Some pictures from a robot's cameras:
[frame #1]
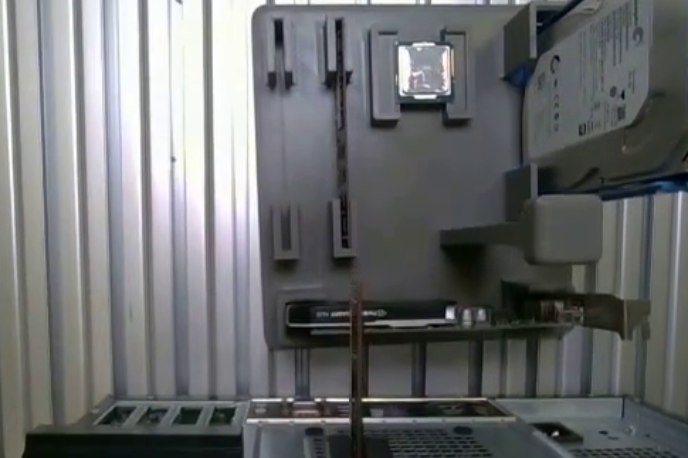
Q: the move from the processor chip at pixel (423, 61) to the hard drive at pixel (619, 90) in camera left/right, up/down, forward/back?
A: right: 77 mm, down: 47 mm and back: 79 mm
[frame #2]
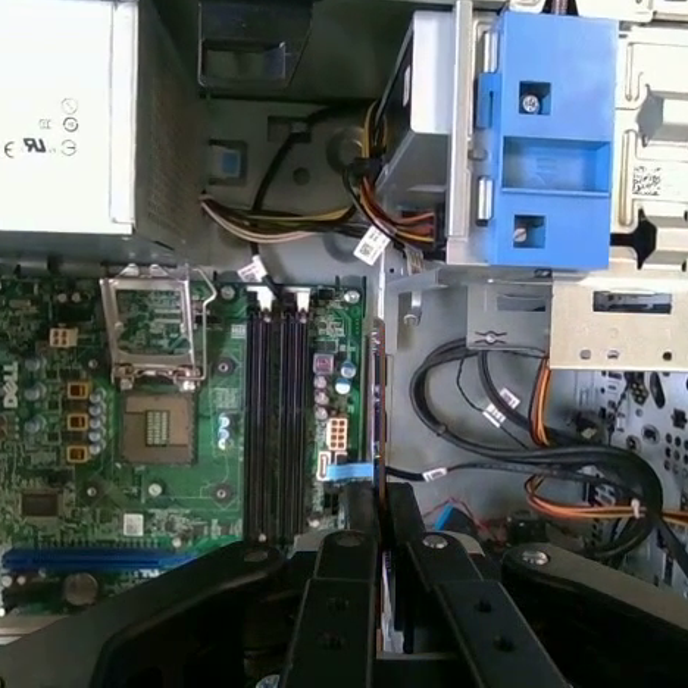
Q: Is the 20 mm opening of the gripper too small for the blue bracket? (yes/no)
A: yes
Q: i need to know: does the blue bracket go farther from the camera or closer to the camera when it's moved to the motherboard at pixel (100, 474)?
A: farther
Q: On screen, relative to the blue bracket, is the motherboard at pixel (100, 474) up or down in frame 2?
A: down
